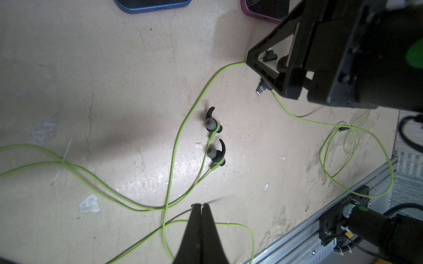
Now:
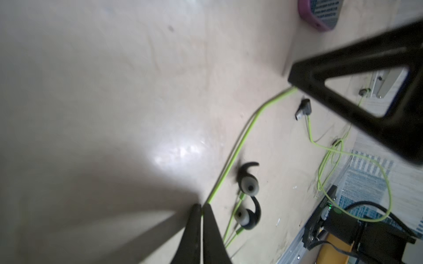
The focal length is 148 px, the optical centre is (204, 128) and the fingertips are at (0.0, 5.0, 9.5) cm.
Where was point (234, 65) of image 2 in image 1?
[192, 46]
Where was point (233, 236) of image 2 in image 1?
[208, 172]
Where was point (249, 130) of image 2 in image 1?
[208, 86]
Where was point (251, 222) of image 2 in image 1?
[218, 156]
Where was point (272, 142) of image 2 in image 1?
[237, 103]
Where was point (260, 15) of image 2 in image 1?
[208, 18]
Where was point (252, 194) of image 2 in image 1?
[211, 128]
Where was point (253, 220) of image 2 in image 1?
[219, 154]
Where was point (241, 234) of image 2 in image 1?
[215, 170]
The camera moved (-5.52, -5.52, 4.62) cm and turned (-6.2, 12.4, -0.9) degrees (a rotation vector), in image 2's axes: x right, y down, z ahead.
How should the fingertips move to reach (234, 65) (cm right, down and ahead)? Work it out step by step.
Match in image 1: (192, 46)
Lens distortion: small
Corrected for the turn = (192, 46) rotated by (6.2, -12.4, 0.9) degrees = (158, 19)
Parallax in x = 158 - 234 = -76 px
Pixels from centre = 158 - 204 = -46 px
Depth = (focal length · move right - pixels from centre · move ahead) / parallax = (148 · (-5.52) - (-46) · 4.62) / (-76) = (-816.96 - (-212.52)) / (-76) = -604.44 / (-76) = 8.0 cm
Right of the camera ≈ 1.6 cm
Down from the camera ≈ -3.2 cm
From the fingertips = (right, down, depth) - fingertips = (1.6, -3.2, 8.0) - (0.0, 5.0, 9.5) = (1.6, -8.2, -1.5) cm
Between the fingers? no
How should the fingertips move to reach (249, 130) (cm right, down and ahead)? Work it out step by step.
Match in image 1: (208, 86)
Lens distortion: small
Corrected for the turn = (208, 86) rotated by (6.2, -12.4, 0.9) degrees = (176, 67)
Parallax in x = 176 - 249 = -73 px
Pixels from centre = 176 - 204 = -28 px
Depth = (focal length · move right - pixels from centre · move ahead) / parallax = (148 · (-5.52) - (-28) · 4.62) / (-73) = (-816.96 - (-129.36)) / (-73) = -687.6 / (-73) = 9.4 cm
Right of the camera = (x - centre x) · depth / focal length = (249 - 204) · 9.4 / 148 = 2.9 cm
Down from the camera = (y - centre y) · depth / focal length = (130 - 128) · 9.4 / 148 = 0.1 cm
From the fingertips = (right, down, depth) - fingertips = (2.9, 0.1, 9.4) - (0.0, 5.0, 9.5) = (2.9, -4.9, -0.1) cm
Between the fingers? no
